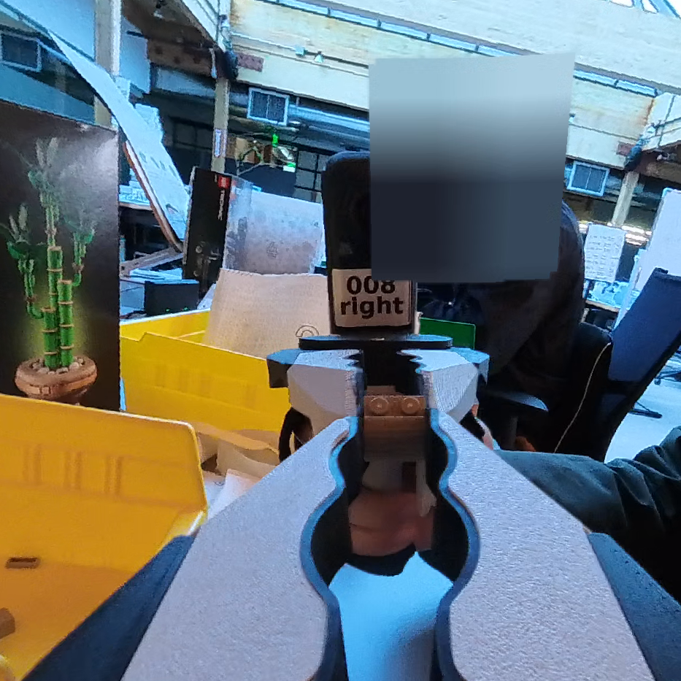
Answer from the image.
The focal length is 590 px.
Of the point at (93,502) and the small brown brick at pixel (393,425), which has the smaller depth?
The small brown brick at pixel (393,425).
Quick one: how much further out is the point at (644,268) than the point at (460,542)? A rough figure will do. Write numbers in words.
Three thousand six hundred one millimetres.
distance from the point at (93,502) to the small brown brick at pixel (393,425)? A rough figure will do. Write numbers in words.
Two hundred ninety-one millimetres.
